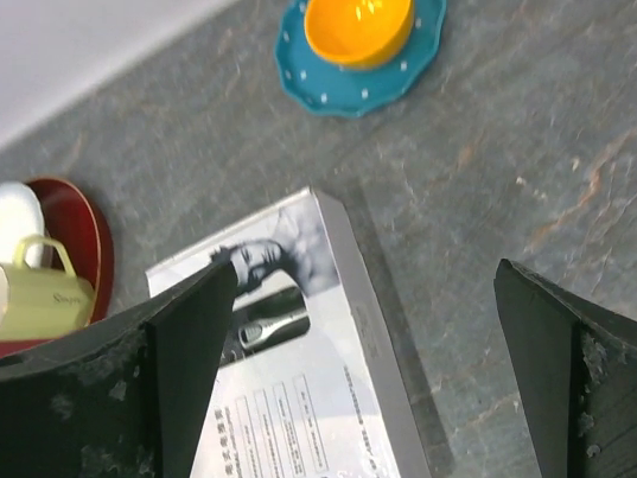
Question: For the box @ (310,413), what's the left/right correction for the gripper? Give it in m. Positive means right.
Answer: -0.046

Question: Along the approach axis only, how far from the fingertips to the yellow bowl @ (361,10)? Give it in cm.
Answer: 37.8

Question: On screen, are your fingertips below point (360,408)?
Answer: no

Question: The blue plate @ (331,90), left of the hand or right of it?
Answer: left

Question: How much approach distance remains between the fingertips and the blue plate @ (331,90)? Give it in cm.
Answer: 34.1

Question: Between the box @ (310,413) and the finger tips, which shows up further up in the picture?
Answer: the finger tips

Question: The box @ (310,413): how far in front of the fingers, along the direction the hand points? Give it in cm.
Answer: 3.5

